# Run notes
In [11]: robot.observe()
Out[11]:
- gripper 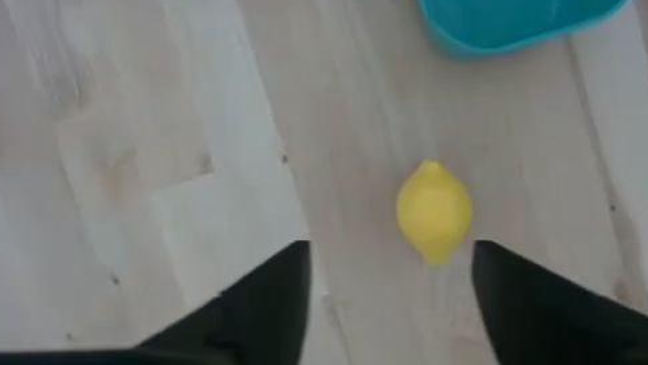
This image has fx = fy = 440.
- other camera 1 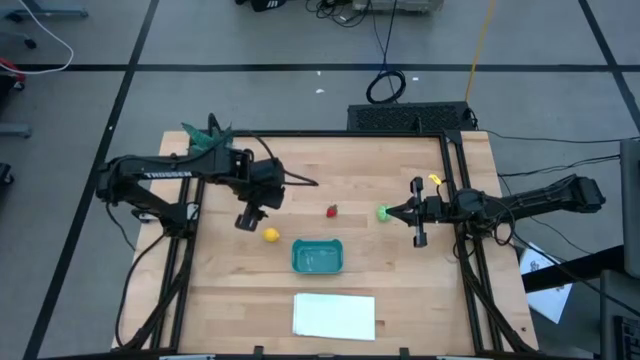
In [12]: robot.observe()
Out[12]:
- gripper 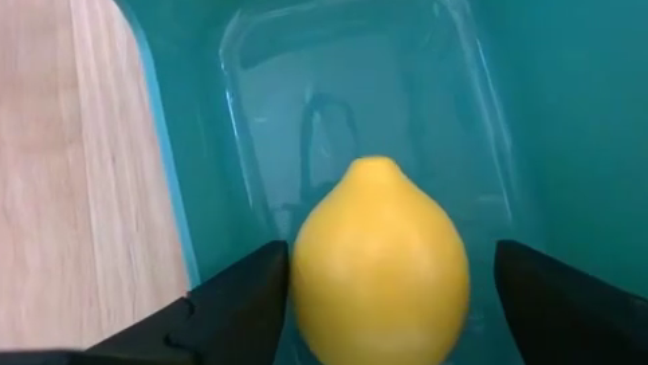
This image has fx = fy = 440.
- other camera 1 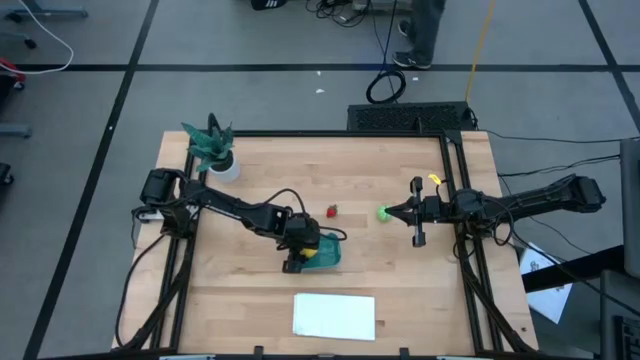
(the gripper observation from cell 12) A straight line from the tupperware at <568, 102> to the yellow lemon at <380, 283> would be 66 mm long.
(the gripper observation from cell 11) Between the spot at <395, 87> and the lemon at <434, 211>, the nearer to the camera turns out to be the lemon at <434, 211>.
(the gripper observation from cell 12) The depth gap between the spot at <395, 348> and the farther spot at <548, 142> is 25 mm.
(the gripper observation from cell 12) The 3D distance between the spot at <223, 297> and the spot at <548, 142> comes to 92 mm.
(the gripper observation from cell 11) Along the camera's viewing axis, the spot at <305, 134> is 276 mm out.
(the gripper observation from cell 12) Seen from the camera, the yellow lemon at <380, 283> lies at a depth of 88 mm.
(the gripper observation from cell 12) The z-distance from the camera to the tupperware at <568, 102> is 104 mm.
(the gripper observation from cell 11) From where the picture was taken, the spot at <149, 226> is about 288 mm away.
